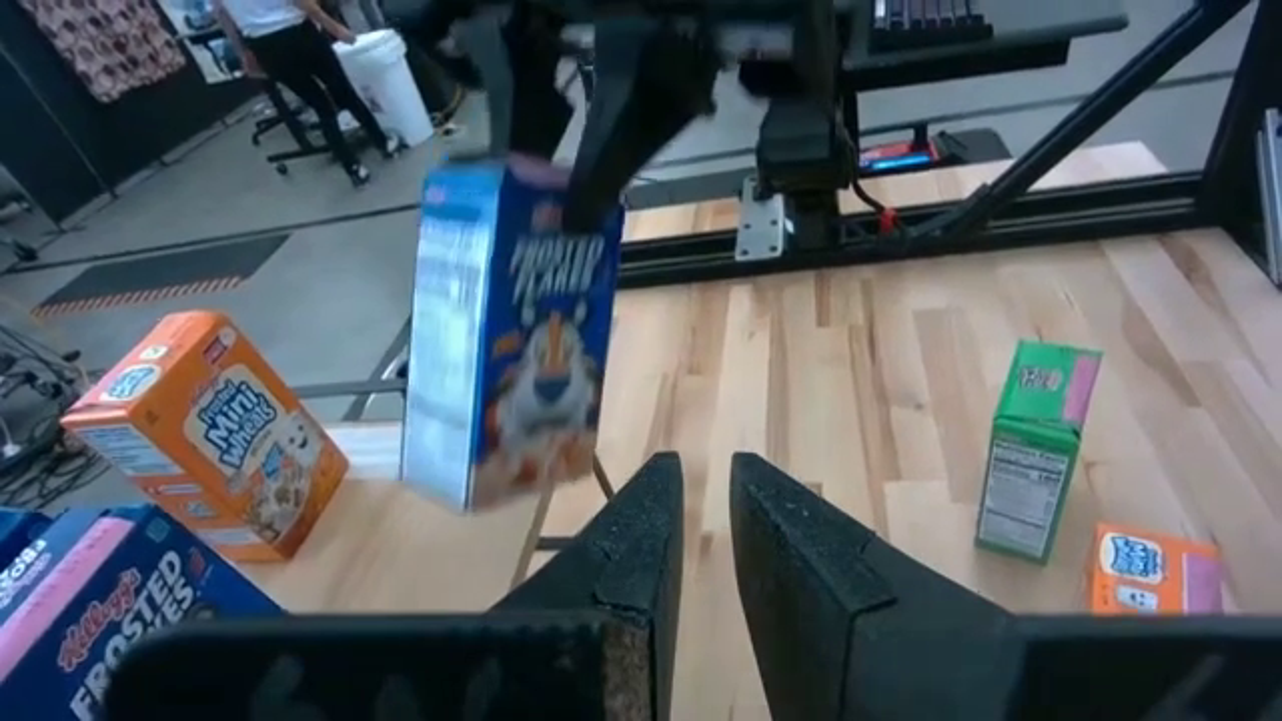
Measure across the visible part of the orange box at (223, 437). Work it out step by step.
Actual size ~ 12.6 cm
Endpoints: (126, 356), (317, 515)
Apparent size = sqrt((317 - 126)**2 + (515 - 356)**2) = 249 px
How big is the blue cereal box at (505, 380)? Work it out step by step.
Actual size ~ 12.7 cm
Endpoints: (494, 501), (528, 158)
Apparent size = sqrt((528 - 494)**2 + (501 - 158)**2) = 345 px
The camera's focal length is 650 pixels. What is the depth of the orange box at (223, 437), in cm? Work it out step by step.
Depth = focal length * actual size / apparent size = 650 * 12.6 / 249 = 32.9 cm
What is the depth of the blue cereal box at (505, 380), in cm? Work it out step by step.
Depth = focal length * actual size / apparent size = 650 * 12.7 / 345 = 23.9 cm
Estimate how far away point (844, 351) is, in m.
0.59
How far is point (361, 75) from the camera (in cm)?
352.9
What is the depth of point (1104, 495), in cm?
42.5
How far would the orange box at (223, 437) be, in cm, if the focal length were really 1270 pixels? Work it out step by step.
Depth = focal length * actual size / apparent size = 1270 * 12.6 / 249 = 64.3 cm
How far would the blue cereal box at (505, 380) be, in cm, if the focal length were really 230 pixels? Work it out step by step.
Depth = focal length * actual size / apparent size = 230 * 12.7 / 345 = 8.5 cm
